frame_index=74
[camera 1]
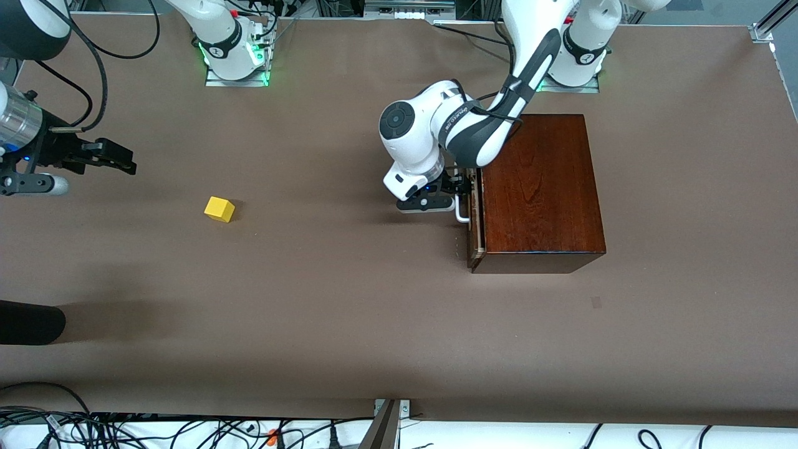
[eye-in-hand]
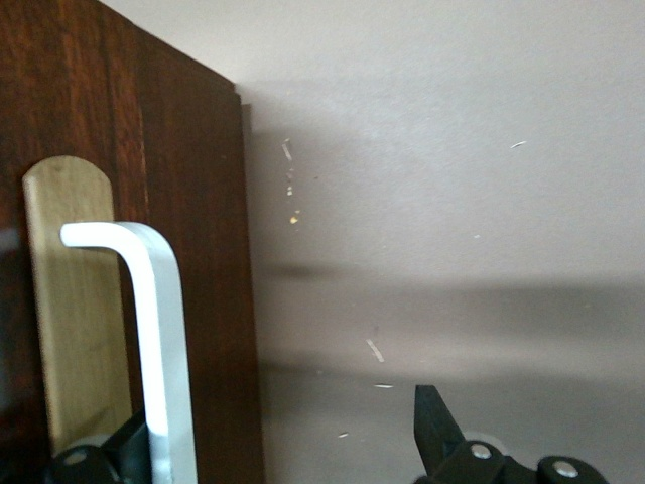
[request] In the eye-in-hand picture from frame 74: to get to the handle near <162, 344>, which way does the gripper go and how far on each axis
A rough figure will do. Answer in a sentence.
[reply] Move 4 cm to the left, 4 cm up and 5 cm back.
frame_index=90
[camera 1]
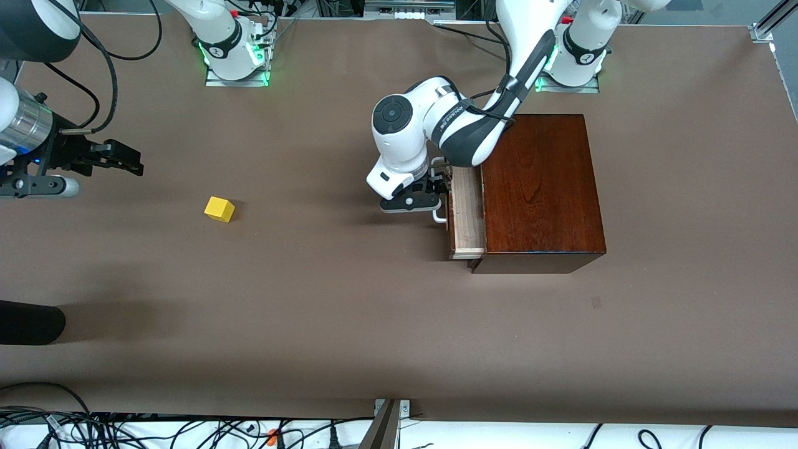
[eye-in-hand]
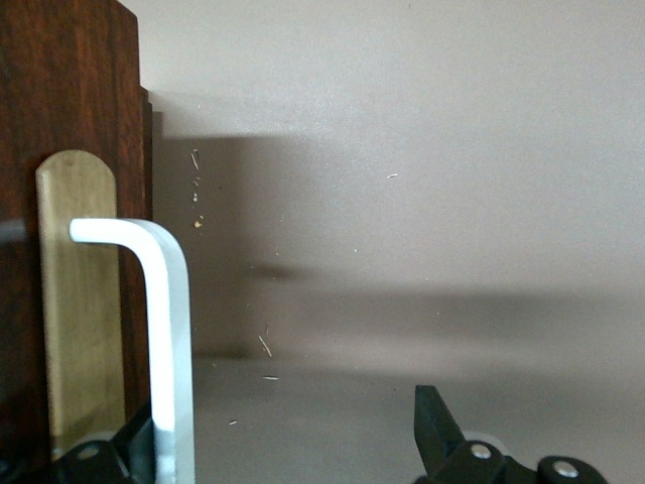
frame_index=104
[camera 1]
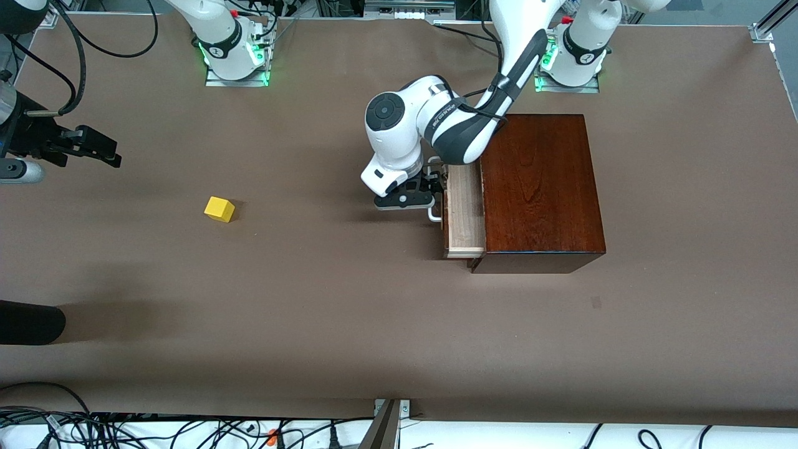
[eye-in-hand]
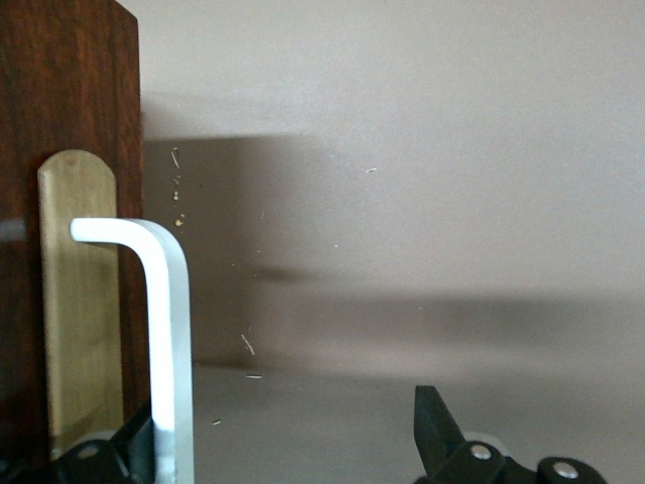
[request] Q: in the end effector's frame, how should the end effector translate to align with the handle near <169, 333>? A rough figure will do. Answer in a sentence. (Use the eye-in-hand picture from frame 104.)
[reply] Jog 4 cm to the left and 4 cm up.
